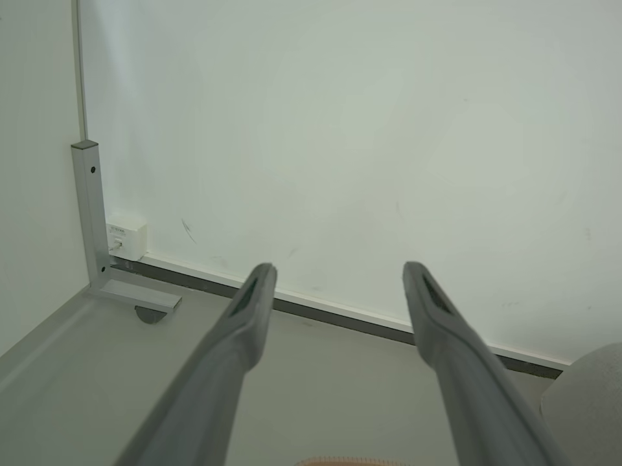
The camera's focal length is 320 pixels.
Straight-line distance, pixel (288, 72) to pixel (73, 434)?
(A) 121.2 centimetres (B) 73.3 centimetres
(B)

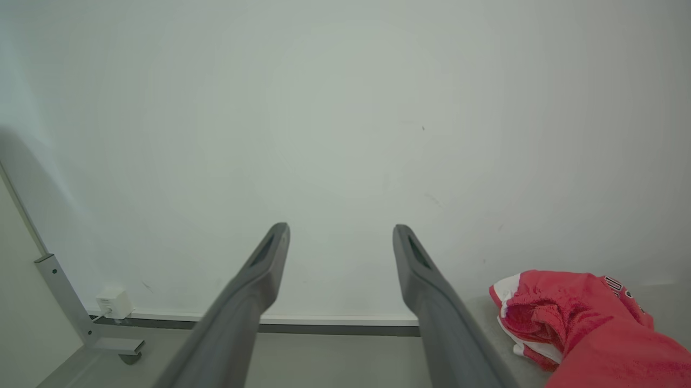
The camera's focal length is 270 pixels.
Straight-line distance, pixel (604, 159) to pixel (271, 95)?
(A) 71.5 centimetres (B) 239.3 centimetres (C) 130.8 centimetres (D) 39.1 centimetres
(A)

